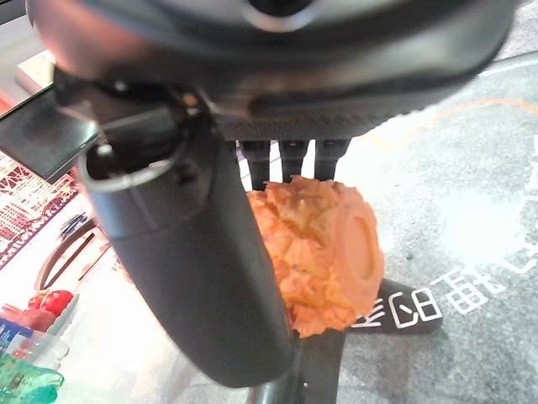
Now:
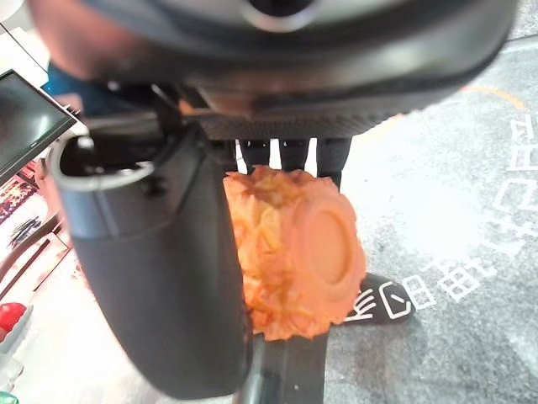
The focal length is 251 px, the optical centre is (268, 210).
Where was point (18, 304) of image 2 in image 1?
[65, 291]
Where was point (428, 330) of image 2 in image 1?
[455, 343]
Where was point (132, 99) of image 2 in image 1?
on the gripper
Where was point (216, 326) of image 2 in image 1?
on the gripper
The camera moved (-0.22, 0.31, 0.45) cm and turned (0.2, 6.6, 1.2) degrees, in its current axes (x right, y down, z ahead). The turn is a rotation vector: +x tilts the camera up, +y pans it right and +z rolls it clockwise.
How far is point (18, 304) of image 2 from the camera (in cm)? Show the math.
In image 1: (65, 291)
Lens distortion: small
Without the rotation = (65, 291) rotated by (-0.2, -6.6, -1.2) degrees = (14, 306)
Parallax in x = 14 - 18 = -4 px, too small to triangulate
Depth: about 59.9 cm
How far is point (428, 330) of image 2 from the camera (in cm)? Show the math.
In image 1: (455, 343)
Lens distortion: small
Without the rotation = (455, 343) rotated by (-0.2, -6.6, -1.2) degrees = (416, 331)
Parallax in x = 416 - 428 = -12 px
Pixels from centre = 416 - 268 = 148 px
Depth = (focal length * move right - pixels from centre * move ahead) / parallax = (251 * (-0.22) - 148 * 0.45) / (-12) = (-55.22 - 66.6) / (-12) = -121.82 / (-12) = 10.2 cm
